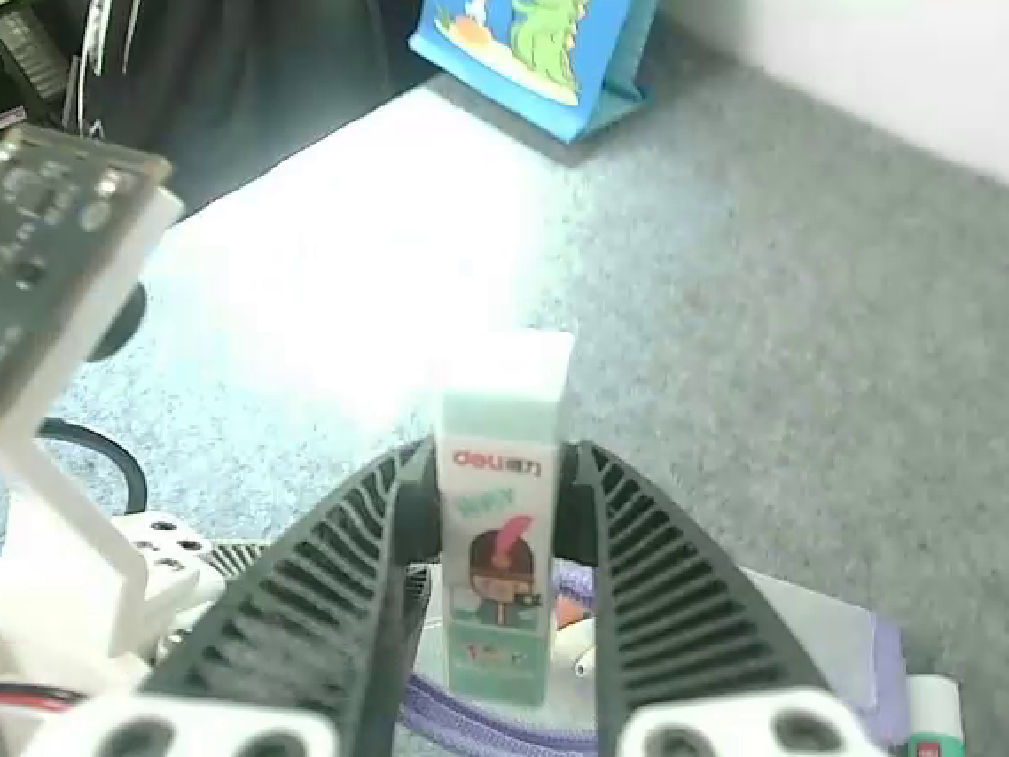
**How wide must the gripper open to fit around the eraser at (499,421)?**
~0.7 inches

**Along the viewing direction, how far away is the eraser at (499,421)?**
~4.6 inches

